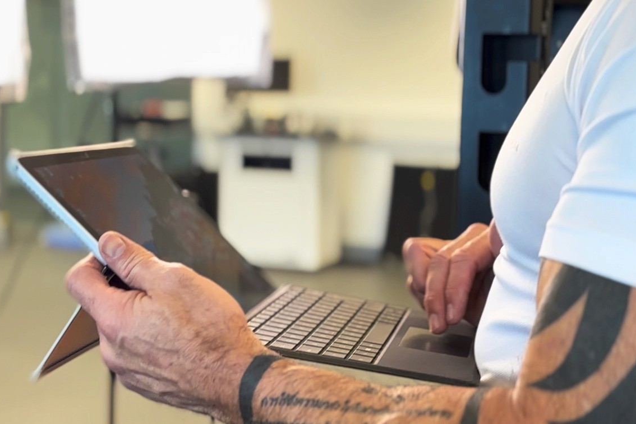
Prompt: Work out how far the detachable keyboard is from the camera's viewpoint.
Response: 94cm

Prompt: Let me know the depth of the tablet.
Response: 89cm

